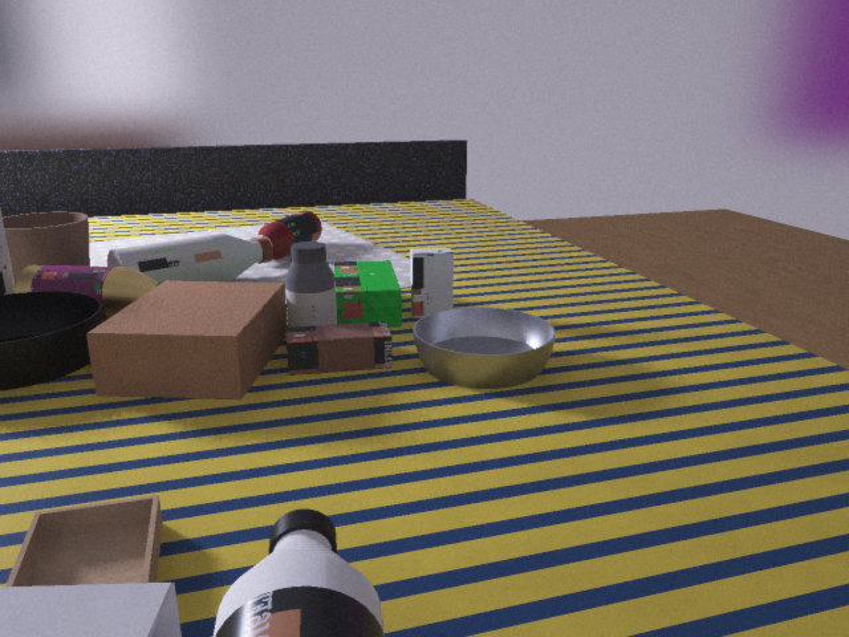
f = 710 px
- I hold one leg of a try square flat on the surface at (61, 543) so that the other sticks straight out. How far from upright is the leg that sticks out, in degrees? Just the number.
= 2
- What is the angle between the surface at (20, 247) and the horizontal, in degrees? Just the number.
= 84
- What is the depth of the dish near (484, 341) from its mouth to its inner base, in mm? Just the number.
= 25
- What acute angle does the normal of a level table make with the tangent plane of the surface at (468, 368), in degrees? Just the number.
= 14
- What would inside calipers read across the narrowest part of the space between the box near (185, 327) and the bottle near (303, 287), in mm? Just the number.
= 7
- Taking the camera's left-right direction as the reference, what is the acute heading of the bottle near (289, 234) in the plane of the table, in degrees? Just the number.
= 73
